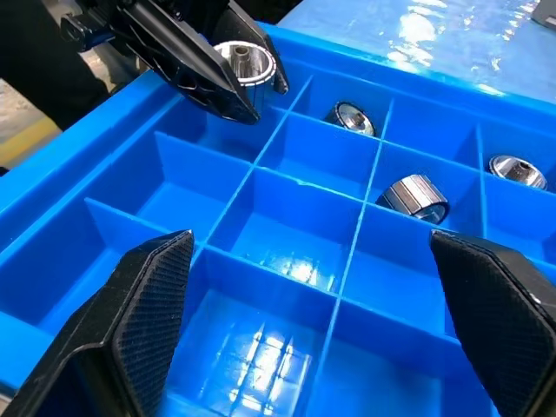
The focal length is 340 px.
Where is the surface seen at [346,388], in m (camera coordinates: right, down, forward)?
(0.029, 0.072, 0.136)

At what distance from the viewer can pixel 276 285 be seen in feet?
0.441

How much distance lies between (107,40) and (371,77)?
0.468 feet

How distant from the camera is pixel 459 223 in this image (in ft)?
0.571

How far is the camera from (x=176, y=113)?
0.604ft

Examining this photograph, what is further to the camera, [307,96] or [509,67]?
[509,67]

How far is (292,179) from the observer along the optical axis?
0.526 feet

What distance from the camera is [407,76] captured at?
0.194m

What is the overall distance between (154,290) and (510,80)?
38.6cm

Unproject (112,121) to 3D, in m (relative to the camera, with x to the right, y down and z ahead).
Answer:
(-0.071, -0.039, 0.149)

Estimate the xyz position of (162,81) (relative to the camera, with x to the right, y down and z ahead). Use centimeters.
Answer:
(-5.7, -6.6, 17.4)

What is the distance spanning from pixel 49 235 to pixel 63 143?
1.46 inches

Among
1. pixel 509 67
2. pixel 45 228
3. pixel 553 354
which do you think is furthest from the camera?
pixel 509 67

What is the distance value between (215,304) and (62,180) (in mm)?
81

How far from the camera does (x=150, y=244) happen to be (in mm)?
85

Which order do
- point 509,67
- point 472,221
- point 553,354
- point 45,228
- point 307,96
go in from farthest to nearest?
1. point 509,67
2. point 307,96
3. point 472,221
4. point 45,228
5. point 553,354

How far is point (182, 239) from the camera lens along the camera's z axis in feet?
0.312

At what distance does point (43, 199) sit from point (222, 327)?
8.7cm

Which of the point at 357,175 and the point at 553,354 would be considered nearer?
the point at 553,354

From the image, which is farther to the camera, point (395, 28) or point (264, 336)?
point (395, 28)

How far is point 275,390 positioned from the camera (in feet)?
0.446

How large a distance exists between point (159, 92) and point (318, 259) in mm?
118

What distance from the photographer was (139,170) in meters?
0.168
